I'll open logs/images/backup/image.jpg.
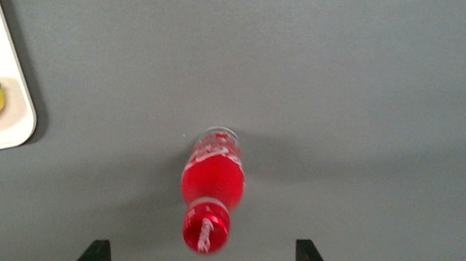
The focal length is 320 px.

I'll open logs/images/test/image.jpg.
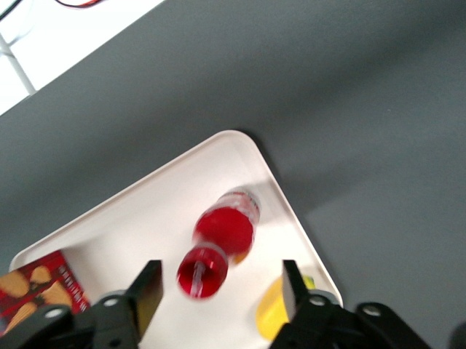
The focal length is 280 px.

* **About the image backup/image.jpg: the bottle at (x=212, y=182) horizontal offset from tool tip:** Right by 0.5 centimeters.
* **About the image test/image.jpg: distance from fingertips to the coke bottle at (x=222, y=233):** 5.0 centimeters.
